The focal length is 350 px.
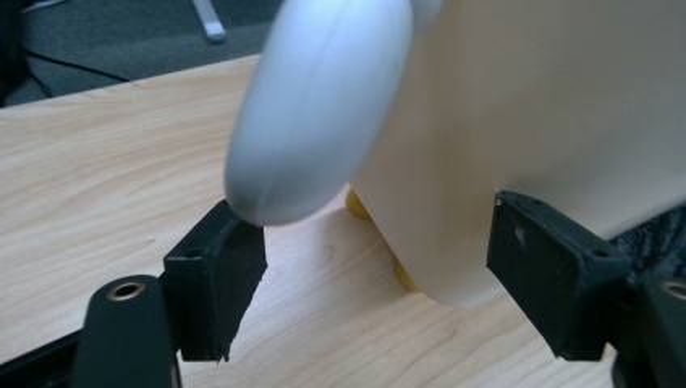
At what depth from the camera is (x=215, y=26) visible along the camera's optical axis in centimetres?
137.4

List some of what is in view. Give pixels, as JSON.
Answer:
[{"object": "bin wall", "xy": [558, 104]}]

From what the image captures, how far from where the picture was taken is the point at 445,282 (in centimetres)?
15.9

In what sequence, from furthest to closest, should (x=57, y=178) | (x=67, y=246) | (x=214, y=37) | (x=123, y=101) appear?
(x=214, y=37) → (x=123, y=101) → (x=57, y=178) → (x=67, y=246)

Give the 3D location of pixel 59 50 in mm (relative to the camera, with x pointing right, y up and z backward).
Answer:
(-1018, 515, -1246)

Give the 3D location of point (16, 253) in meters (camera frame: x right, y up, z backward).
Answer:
(-0.222, -0.040, -0.237)

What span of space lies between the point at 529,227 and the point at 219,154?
0.882 feet

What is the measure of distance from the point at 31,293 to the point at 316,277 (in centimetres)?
18.4

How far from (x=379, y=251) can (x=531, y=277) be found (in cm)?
19.1

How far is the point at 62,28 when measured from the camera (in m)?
1.313

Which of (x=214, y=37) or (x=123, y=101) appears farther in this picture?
(x=214, y=37)

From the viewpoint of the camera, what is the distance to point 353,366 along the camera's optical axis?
0.735ft

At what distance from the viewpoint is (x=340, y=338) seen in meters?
0.232

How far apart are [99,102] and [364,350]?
313 mm

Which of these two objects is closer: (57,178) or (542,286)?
(542,286)

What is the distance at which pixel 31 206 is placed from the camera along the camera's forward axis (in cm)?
25.6

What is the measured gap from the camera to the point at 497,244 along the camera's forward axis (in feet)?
0.316

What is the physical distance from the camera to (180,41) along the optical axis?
1.348m
